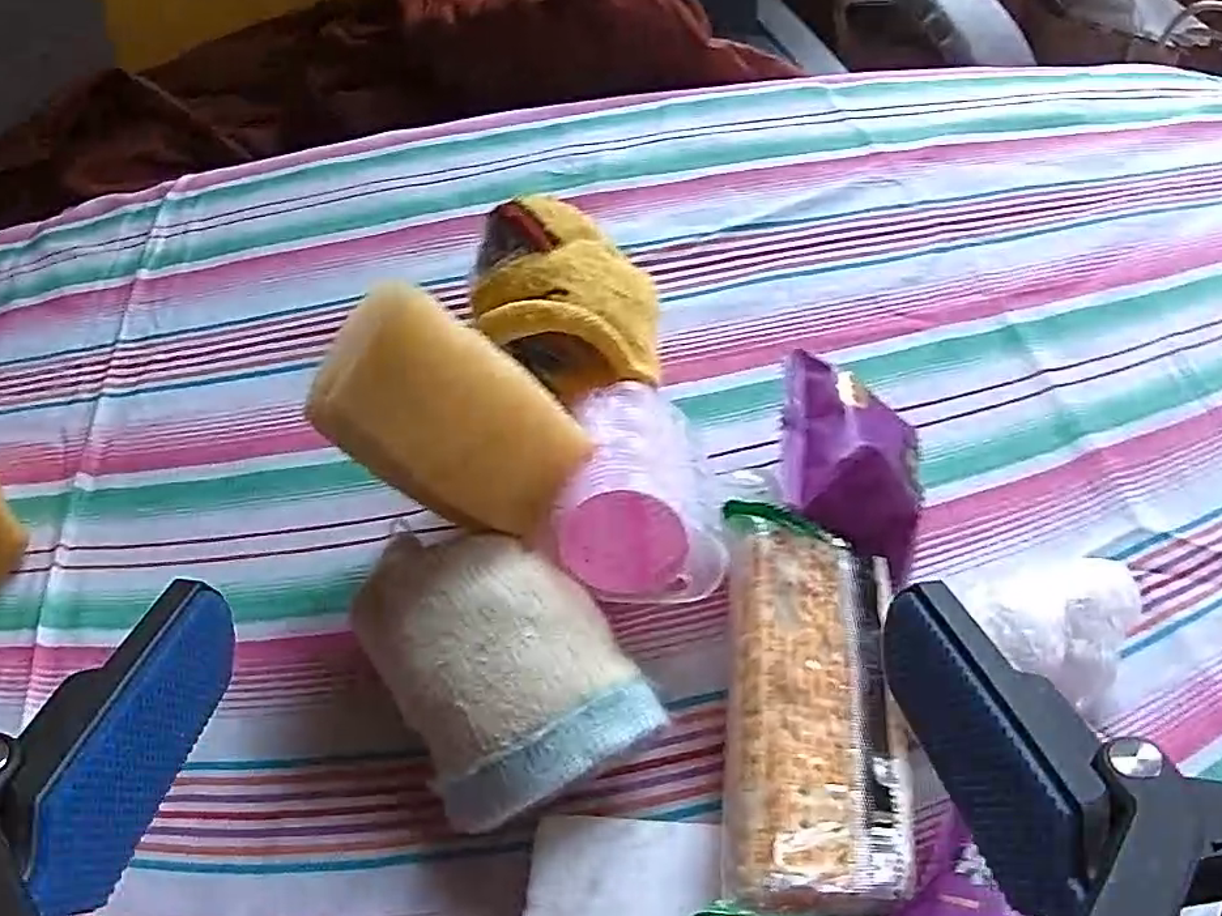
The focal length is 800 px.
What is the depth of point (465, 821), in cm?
16.4
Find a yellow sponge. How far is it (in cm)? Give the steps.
Pixel: (442, 421)
Edge pixels: (395, 489), (500, 349)
Apparent size = √((500 − 395)² + (489 − 349)²) = 175 px
Real size ≈ 4.2 cm
Distance = focal length × real size / apparent size = 800 × 4.2 / 175 = 19.2 cm
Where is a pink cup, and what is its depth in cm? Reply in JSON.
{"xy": [641, 512], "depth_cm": 19.0}
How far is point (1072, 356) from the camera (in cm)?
26.0
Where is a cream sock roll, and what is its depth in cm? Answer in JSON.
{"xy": [502, 672], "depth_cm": 17.0}
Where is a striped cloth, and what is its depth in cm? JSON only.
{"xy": [1097, 272], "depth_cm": 28.8}
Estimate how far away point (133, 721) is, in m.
0.078
